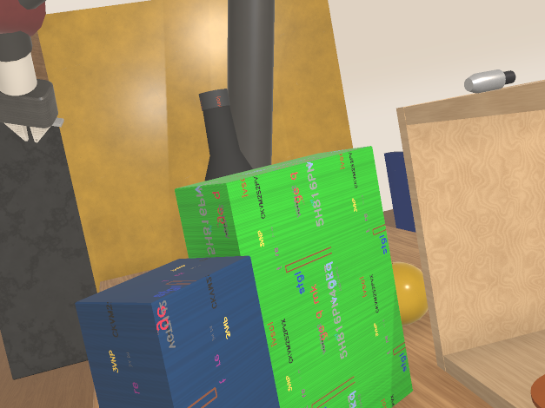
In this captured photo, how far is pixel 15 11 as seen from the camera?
739 mm

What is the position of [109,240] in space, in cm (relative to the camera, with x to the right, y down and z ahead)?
(-35.4, 8.1, 126.5)

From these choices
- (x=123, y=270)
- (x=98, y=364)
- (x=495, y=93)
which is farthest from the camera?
(x=123, y=270)

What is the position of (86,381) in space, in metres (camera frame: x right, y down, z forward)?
(-0.802, 0.766, 2.500)

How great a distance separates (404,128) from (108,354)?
330mm

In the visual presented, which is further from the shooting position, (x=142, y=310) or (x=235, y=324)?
(x=235, y=324)

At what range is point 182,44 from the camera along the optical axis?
1.280 metres

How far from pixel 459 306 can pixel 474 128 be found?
0.165 metres

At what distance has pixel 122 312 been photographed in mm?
313

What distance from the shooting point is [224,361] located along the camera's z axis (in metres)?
0.344

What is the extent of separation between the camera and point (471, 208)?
0.544 meters

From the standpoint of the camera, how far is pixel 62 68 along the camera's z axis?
1215 millimetres

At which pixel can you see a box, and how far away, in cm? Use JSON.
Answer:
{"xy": [312, 275], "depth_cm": 44.1}

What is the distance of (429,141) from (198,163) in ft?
2.740

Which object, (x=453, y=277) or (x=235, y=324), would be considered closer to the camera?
(x=235, y=324)

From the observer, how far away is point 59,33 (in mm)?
1209

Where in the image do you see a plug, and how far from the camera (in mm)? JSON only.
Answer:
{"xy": [488, 81], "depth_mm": 445}

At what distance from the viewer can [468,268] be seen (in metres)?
0.548

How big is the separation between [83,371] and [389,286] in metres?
2.430
